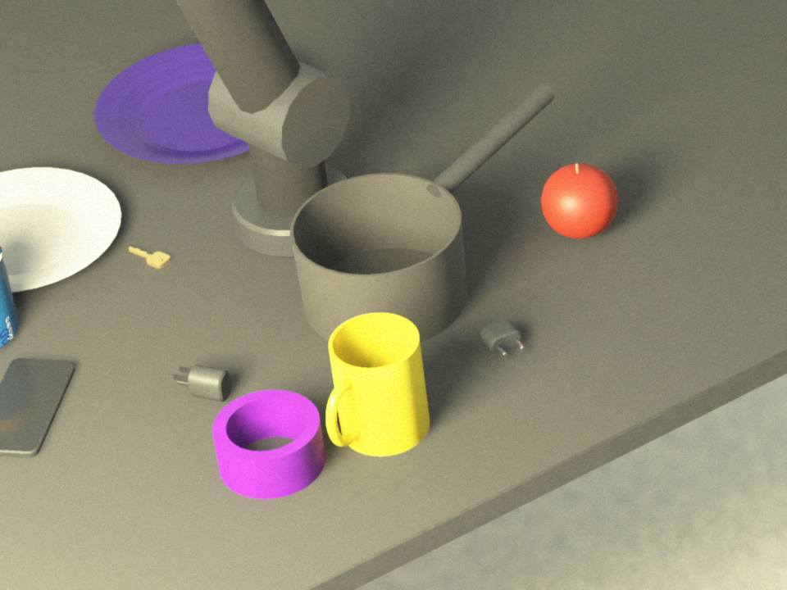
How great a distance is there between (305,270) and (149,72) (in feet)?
1.693

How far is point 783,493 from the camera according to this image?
145.74 inches

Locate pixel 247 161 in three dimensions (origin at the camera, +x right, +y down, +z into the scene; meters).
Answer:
(-0.157, -0.144, 3.242)

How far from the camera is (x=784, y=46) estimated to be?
3309mm

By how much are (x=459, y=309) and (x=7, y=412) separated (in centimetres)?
45.6

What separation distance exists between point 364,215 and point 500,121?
0.168 m

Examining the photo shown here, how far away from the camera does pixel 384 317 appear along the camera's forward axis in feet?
9.306

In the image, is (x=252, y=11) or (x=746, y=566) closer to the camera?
(x=252, y=11)

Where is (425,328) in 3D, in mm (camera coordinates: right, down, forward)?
(32, 33, 2957)

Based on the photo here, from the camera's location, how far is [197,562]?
2.745 meters

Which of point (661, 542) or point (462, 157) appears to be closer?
point (462, 157)

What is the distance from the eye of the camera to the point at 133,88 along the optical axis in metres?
3.351

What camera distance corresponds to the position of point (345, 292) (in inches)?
115.01

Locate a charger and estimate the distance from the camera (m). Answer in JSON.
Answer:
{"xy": [502, 337], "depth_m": 2.929}

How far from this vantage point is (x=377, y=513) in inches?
109.18

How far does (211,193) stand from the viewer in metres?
3.201

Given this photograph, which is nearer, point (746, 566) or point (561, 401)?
point (561, 401)

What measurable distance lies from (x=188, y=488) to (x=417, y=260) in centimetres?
38.7
